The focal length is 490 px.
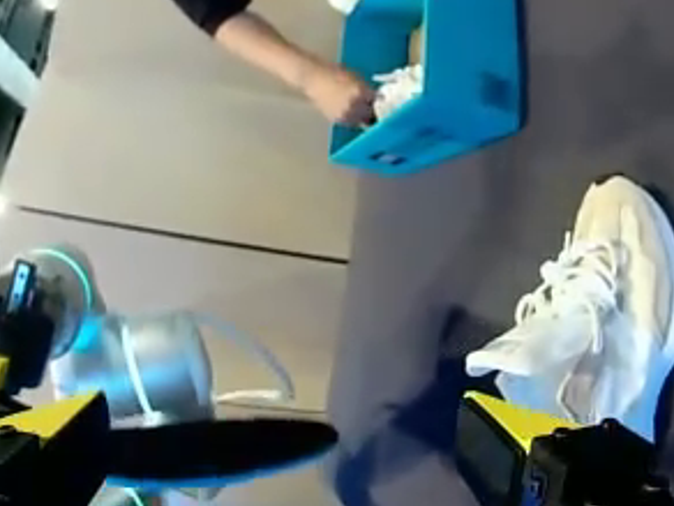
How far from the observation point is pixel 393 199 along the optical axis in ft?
2.976

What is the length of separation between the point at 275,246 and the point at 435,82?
1380 mm

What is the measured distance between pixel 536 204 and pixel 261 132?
1544mm

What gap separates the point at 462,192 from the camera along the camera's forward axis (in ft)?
2.198

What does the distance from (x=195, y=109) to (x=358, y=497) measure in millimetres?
1552

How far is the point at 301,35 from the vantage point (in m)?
1.914

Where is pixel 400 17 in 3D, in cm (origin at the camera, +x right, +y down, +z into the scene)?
(12.7, -43.7, 83.2)

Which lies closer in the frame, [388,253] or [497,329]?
[497,329]

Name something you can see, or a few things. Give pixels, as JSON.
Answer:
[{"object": "insole", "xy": [211, 454]}]

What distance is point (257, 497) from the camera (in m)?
2.131

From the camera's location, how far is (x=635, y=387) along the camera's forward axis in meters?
0.293

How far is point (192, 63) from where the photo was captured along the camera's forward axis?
182.8 centimetres

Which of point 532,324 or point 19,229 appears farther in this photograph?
point 19,229

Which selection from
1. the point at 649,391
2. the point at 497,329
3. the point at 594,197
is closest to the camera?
the point at 649,391

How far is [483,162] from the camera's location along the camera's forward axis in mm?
626

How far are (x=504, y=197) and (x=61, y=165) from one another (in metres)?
1.632

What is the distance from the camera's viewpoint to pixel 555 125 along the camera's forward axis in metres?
0.490

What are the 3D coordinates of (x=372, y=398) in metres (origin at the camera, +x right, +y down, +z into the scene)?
(0.068, 0.263, 0.854)
